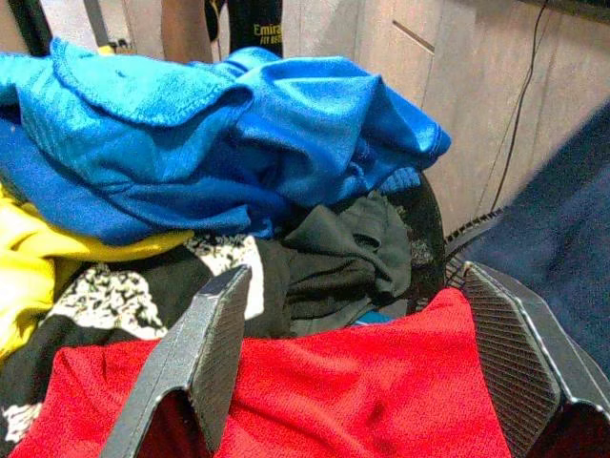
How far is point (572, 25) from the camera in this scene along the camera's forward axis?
64.8 centimetres

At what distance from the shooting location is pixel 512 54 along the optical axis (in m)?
0.810

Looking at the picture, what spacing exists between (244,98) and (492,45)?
89.2 centimetres

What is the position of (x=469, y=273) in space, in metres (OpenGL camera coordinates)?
(0.044, -0.012, -0.106)

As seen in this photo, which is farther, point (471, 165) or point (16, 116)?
point (471, 165)

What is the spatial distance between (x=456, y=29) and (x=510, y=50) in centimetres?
28.3

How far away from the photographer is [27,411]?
0.438 feet

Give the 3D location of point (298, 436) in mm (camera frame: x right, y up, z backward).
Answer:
(-4, -73, -137)

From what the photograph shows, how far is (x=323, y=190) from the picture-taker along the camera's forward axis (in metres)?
0.245

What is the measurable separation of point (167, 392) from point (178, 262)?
14.8 cm

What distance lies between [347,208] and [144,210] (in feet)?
0.453

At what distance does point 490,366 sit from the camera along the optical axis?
91 millimetres

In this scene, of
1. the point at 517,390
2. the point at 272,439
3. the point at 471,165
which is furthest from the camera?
the point at 471,165

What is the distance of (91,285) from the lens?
18.4 cm

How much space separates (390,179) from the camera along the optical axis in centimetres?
29.8

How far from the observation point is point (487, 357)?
0.093m

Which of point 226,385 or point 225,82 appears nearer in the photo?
point 226,385

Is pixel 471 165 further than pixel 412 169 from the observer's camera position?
Yes

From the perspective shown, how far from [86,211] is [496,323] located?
18.2 cm

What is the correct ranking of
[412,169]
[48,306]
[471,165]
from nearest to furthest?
1. [48,306]
2. [412,169]
3. [471,165]

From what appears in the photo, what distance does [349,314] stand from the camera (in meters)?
0.241

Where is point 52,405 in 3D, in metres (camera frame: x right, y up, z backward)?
(-0.088, -0.060, -0.133)

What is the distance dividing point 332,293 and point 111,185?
137mm
